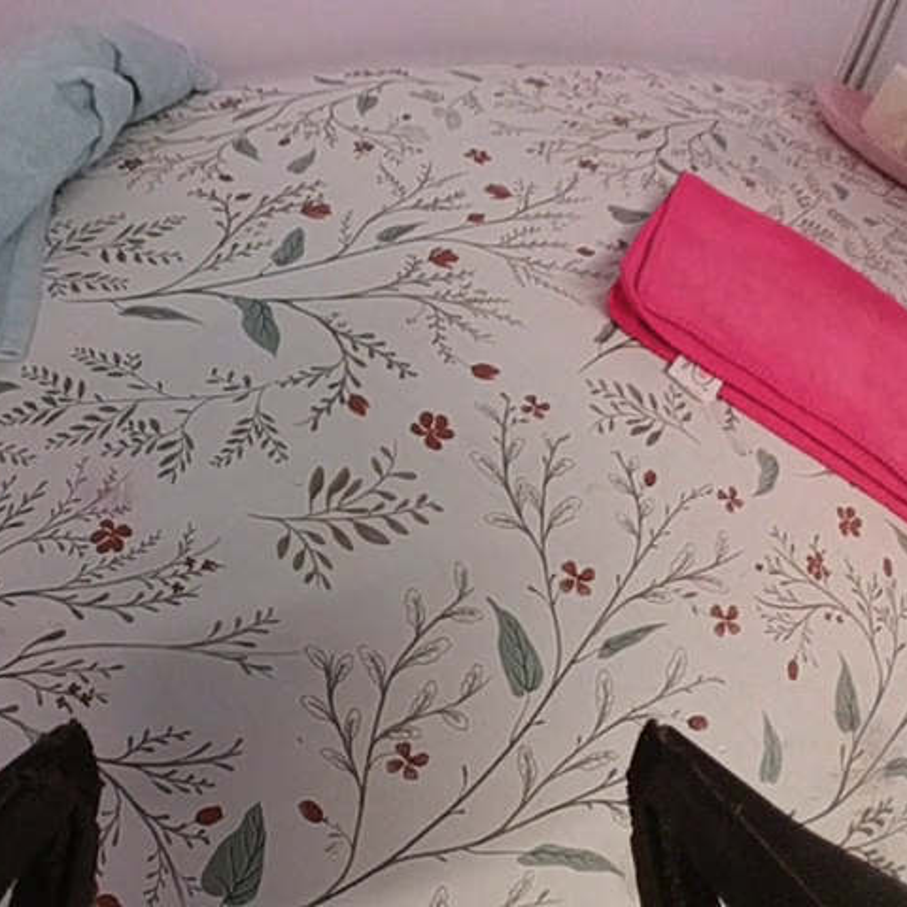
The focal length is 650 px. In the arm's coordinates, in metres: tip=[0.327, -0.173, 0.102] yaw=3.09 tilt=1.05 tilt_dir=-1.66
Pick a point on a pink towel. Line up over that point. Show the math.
Pink towel: at (815, 344)
Where the gripper would land: (348, 800)
Offset right in the picture ~ 0.242 m
Offset up in the picture ~ 0.191 m
Picture right, in the arm's axes = (cos(yaw), sin(yaw)) = (cos(3.09), sin(3.09)) = (-0.999, 0.052)
Picture up, in the arm's axes = (-sin(yaw), cos(yaw)) = (-0.052, -0.999)
Move = offset right * picture right + offset up * picture up = 0.242 * (-0.999, 0.052) + 0.191 * (-0.052, -0.999) = (-0.252, -0.178) m
New position = tip + move = (0.327, -0.173) + (-0.252, -0.178) = (0.075, -0.351) m
Distance to move = sqrt((-0.252)**2 + (-0.178)**2) = 0.309 m
Lined up already (within 0.02 m)? 0.309 >= 0.02, so no
